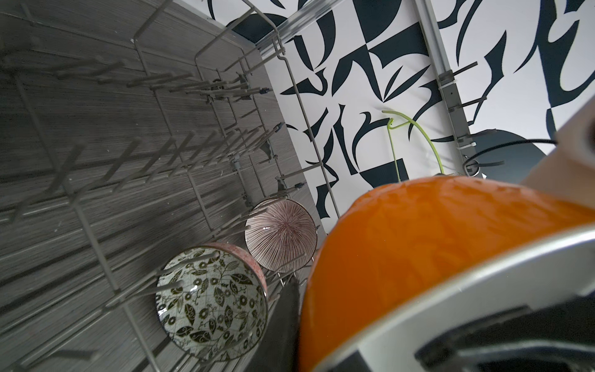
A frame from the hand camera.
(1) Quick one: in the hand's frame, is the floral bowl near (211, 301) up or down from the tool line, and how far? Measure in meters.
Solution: 0.152 meters down.
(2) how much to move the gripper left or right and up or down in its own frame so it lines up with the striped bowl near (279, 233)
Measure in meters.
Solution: 0.040 meters to the left, then 0.153 meters down.
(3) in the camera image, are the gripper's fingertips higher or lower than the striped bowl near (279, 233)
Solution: Lower.
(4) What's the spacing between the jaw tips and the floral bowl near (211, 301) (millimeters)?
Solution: 215 millimeters.
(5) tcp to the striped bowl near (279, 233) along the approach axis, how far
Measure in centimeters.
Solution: 22.0 centimeters.
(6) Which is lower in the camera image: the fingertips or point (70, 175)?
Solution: The fingertips.
